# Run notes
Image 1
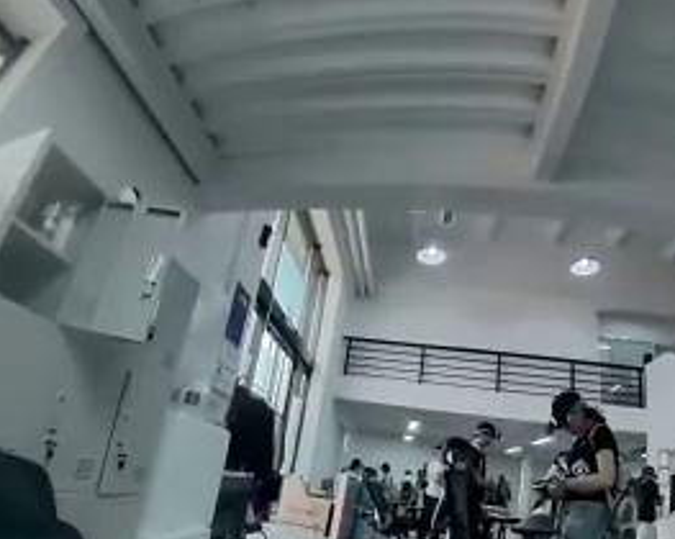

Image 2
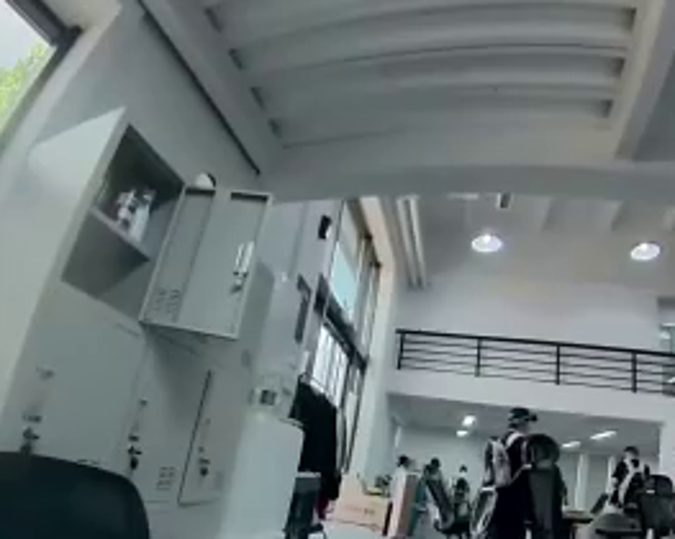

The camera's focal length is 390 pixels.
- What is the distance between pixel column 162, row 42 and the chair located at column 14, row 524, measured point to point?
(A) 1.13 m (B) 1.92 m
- (B) 1.92 m
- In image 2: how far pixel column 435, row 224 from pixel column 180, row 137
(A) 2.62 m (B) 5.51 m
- (B) 5.51 m
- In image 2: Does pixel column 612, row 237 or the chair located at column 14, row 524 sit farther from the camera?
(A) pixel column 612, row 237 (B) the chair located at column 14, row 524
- (A) pixel column 612, row 237
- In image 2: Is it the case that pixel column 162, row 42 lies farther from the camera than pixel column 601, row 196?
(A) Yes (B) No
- (B) No
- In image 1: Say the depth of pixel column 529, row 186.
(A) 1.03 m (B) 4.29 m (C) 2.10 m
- (C) 2.10 m
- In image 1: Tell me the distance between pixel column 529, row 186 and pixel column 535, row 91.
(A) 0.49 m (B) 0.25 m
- (A) 0.49 m
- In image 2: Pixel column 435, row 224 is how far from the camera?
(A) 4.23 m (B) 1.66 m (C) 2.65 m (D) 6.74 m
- (D) 6.74 m
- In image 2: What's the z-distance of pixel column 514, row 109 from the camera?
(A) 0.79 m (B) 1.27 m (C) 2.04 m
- (C) 2.04 m
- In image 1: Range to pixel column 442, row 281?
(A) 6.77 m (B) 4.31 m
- (A) 6.77 m
